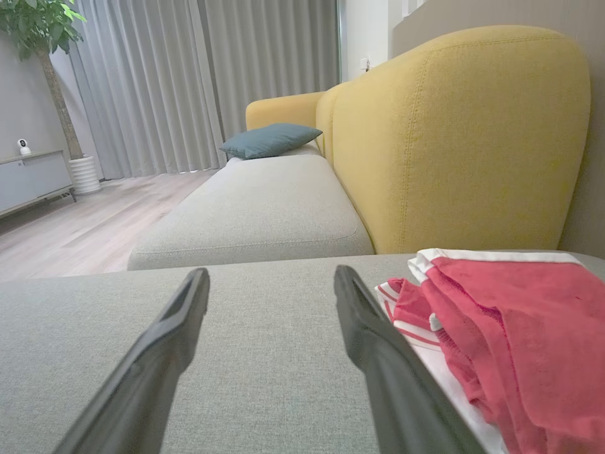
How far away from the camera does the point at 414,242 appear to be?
0.598 m

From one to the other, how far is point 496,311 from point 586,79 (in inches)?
20.74

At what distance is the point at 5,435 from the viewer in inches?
7.99

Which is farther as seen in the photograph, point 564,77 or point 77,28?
point 77,28

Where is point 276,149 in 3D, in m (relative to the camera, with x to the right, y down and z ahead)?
(-0.143, -0.423, 1.724)

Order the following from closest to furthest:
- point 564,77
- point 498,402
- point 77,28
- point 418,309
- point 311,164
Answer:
1. point 498,402
2. point 418,309
3. point 564,77
4. point 311,164
5. point 77,28

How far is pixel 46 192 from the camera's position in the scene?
243.1 centimetres

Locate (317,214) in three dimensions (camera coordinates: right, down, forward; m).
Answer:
(0.033, -0.029, 0.739)

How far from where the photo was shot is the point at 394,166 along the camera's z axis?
58.1cm

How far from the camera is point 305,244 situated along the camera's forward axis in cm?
65.1

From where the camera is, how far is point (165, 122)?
3.644 m

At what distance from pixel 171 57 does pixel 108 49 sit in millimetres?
725

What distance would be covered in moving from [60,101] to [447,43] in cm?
369.6

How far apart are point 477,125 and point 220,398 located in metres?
0.526

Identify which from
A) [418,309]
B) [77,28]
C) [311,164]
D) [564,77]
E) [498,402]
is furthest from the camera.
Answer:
[77,28]

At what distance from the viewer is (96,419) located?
2.01 inches

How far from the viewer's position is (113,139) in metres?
3.668

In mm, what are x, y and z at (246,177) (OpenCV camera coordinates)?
(-212, -185, 1162)

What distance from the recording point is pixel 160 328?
0.076 m

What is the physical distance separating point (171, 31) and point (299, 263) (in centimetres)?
386.3

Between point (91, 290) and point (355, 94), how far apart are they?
34.03 inches

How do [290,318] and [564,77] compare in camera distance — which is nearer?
[290,318]

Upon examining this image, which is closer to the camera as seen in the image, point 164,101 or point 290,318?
point 290,318
